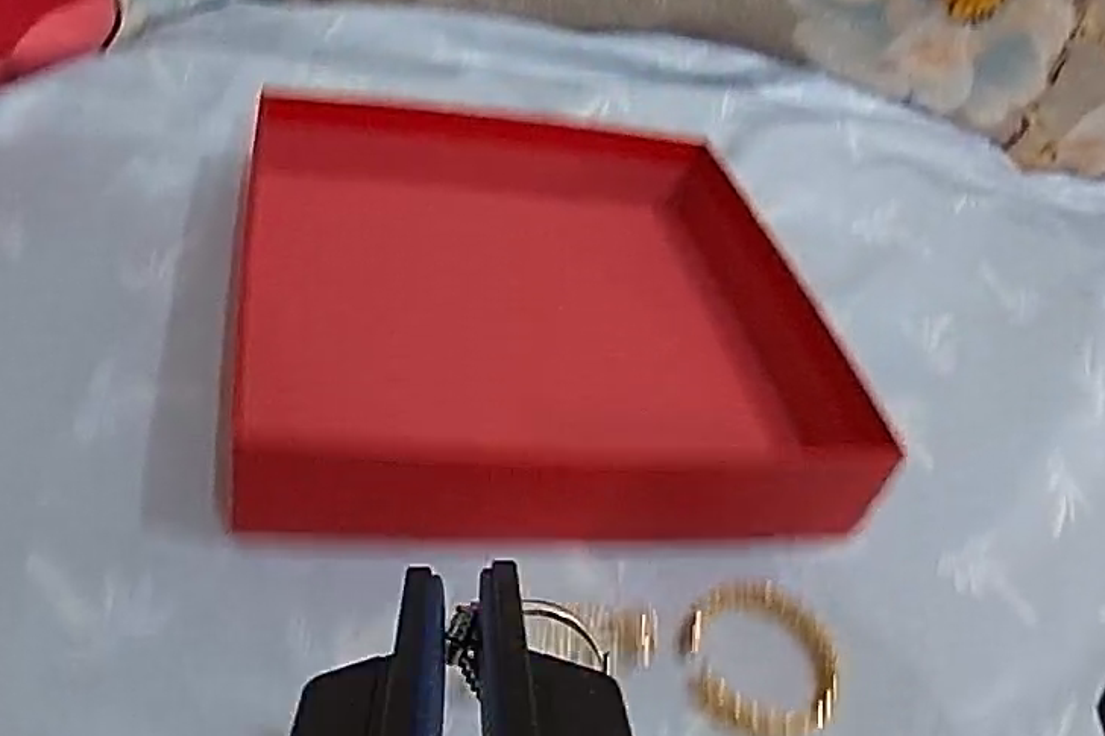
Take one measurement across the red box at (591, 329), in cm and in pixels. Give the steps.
Real span ≈ 25.6 cm
Edge pixels: (235, 312), (837, 342)
Span in pixels = √((837 − 235)² + (342 − 312)²) = 603 px
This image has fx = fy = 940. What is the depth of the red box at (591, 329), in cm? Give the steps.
Depth = focal length × real span / span in pixels = 940 × 25.6 / 603 = 39.9 cm
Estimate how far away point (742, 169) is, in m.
0.548
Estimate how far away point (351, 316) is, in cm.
39.8
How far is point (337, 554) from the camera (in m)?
0.302
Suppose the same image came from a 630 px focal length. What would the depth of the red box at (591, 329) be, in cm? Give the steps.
Depth = focal length × real span / span in pixels = 630 × 25.6 / 603 = 26.7 cm
